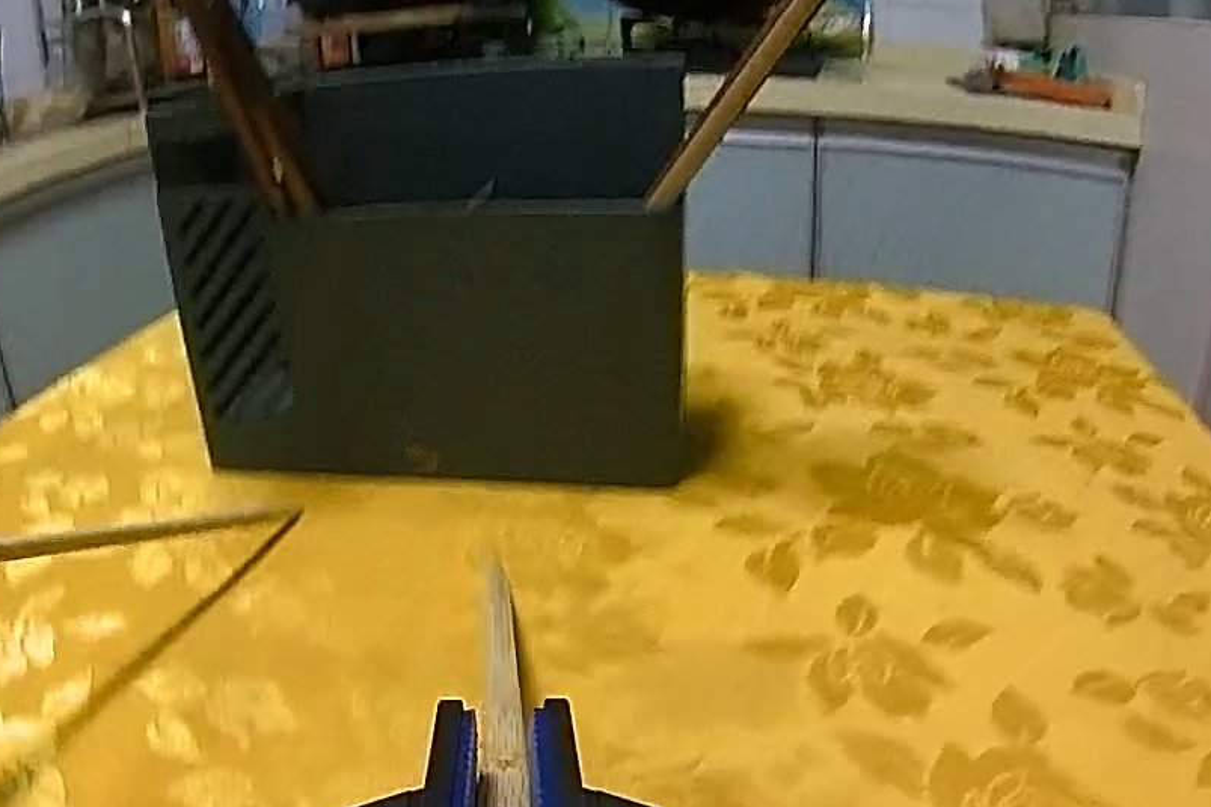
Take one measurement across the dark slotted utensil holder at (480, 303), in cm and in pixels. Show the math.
Real size ≈ 16.7 cm
Opposite edges: (416, 67), (416, 474)
Size in pixels = 474 − 67 = 407 px
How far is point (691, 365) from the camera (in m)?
0.477
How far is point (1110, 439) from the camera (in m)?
0.377
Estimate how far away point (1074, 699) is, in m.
0.239
